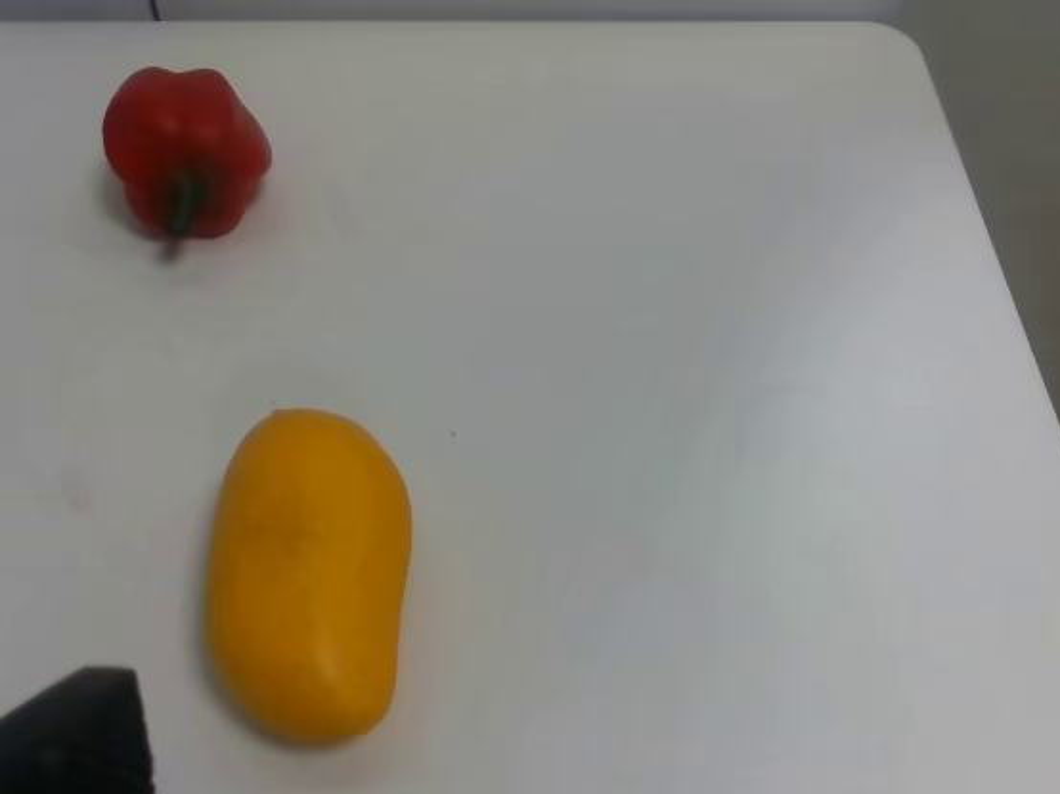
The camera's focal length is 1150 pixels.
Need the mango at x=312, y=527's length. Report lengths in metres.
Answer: 0.114 metres
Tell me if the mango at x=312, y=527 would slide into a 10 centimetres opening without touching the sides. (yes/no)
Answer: Yes
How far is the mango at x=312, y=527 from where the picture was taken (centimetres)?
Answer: 37.3 centimetres
